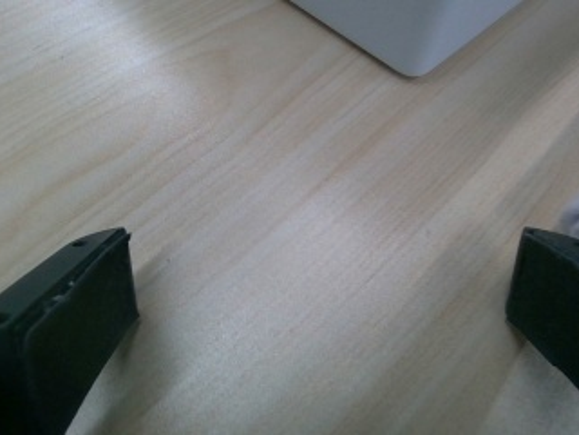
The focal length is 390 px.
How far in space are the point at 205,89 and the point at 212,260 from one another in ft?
0.198

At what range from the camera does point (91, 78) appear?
130 mm

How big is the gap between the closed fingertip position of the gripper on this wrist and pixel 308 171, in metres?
0.020

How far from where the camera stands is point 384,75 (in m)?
0.132

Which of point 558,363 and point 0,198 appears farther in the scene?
point 0,198

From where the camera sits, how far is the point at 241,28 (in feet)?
0.468

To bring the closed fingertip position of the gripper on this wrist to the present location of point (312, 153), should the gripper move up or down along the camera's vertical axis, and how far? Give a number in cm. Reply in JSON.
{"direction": "up", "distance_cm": 2.6}

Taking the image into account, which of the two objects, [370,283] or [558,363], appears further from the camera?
[370,283]

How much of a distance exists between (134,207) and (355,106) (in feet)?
0.244

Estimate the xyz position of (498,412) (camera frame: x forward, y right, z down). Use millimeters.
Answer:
(86, 45, 42)

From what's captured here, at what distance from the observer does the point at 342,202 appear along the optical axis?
11.0 cm

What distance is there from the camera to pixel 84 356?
6.5cm

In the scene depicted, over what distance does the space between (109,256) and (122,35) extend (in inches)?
4.06

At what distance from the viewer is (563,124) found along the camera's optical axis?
124 millimetres

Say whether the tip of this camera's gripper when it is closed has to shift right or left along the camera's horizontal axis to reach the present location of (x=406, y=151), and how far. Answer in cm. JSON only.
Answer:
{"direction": "right", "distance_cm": 2.7}

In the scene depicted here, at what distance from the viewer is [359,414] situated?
0.279 ft

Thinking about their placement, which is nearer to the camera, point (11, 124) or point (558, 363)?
point (558, 363)

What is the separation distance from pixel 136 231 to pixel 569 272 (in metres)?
0.097

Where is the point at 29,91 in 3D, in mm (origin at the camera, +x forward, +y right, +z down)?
(127, -86, -42)

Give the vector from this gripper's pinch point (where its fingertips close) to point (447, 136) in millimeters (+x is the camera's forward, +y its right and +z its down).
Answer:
(8, 41, -31)

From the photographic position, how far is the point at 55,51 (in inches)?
5.34

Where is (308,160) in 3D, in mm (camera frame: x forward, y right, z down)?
(116, 6, -17)

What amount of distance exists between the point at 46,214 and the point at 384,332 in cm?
9.5

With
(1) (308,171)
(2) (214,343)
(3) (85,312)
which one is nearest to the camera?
(3) (85,312)

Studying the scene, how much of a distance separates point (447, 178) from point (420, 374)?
0.055 meters

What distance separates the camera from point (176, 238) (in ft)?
0.340

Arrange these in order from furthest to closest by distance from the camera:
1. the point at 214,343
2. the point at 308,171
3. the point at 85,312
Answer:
1. the point at 308,171
2. the point at 214,343
3. the point at 85,312
